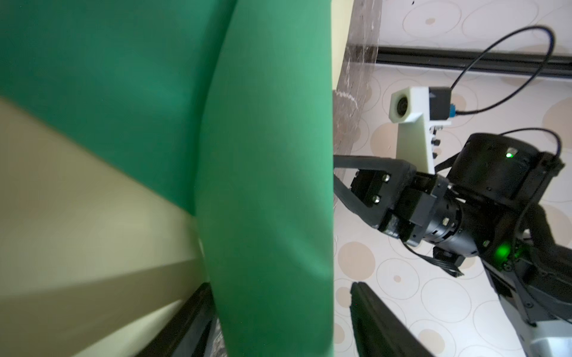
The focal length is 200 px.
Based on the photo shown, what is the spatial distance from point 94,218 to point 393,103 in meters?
0.246

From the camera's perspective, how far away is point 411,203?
17.6cm

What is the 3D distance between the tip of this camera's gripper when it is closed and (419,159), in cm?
18.5

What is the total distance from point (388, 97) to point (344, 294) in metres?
0.551

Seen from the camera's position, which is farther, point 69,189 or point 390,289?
point 390,289

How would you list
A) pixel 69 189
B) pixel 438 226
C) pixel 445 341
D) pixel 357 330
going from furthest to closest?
pixel 445 341 > pixel 438 226 > pixel 357 330 > pixel 69 189

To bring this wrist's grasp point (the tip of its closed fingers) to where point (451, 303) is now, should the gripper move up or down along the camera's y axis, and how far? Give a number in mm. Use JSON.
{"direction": "down", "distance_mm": 246}

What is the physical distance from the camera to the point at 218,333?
0.099m

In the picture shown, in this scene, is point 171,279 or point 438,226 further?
point 438,226

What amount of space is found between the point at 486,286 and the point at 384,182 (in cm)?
54.4

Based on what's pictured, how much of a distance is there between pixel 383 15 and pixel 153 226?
574 millimetres

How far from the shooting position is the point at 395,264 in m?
0.549

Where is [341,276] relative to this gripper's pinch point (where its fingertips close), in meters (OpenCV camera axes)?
(0.173, 0.227, 0.507)

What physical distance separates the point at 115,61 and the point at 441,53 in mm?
670

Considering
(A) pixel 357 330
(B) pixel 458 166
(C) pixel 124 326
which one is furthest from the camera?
(B) pixel 458 166

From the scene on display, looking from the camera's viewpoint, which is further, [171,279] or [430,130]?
[430,130]

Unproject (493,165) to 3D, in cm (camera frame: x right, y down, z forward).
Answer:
(20.3, -1.2, 19.2)

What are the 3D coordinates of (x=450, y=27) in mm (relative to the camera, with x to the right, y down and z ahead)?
(357, -303, 426)

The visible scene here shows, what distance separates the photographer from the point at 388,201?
0.185 m

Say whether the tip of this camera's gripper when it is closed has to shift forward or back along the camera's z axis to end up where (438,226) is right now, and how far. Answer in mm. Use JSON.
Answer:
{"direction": "forward", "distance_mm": 94}

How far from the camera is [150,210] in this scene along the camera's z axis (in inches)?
2.44

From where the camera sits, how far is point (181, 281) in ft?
0.271

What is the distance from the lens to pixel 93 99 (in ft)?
0.142

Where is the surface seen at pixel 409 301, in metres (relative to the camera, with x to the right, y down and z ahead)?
(0.338, 0.310, 0.536)

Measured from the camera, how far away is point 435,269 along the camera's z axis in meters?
0.516

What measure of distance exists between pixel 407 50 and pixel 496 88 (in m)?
0.220

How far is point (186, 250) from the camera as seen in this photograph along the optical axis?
0.081 meters
